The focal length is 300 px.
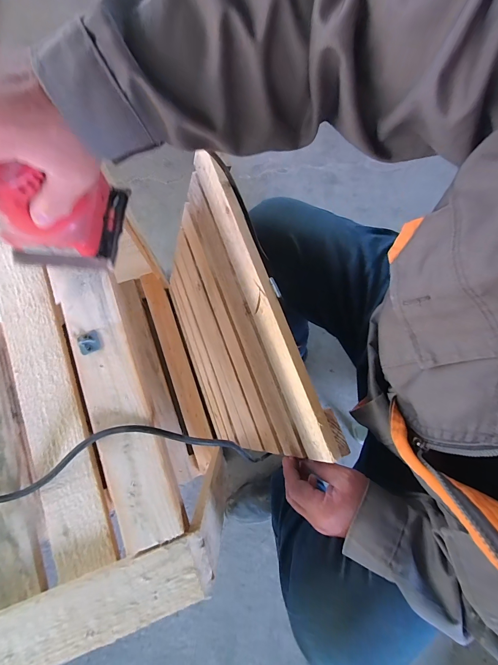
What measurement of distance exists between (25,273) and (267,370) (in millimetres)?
340

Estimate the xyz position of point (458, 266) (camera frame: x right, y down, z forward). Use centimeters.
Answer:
(14.0, -4.5, 19.8)

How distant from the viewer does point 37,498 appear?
1.059 ft

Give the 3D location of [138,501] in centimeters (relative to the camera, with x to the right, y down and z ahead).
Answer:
(-11.7, 17.7, 31.4)

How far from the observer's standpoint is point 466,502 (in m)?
0.201

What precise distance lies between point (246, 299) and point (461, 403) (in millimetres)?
292

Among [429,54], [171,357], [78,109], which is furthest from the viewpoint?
[171,357]

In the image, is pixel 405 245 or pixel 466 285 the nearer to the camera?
pixel 466 285

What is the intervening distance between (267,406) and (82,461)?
260 mm

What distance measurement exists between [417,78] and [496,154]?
7.5 centimetres

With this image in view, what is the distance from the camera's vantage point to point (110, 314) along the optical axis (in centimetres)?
34.6

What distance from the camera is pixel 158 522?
0.314 metres

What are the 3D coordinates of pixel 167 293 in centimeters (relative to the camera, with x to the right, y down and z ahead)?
(-25.8, -12.4, 92.2)

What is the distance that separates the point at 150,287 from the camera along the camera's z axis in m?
0.919

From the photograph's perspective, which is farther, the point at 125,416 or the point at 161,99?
the point at 125,416

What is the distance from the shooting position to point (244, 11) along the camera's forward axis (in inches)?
8.46

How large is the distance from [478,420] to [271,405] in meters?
0.286

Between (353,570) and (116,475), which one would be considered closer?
(116,475)

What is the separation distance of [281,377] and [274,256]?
215mm

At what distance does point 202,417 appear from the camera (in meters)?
0.851

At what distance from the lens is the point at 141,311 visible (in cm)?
90.5

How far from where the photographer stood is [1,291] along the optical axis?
360 millimetres

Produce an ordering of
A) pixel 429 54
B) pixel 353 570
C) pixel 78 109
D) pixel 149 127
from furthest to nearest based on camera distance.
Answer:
pixel 353 570, pixel 149 127, pixel 78 109, pixel 429 54
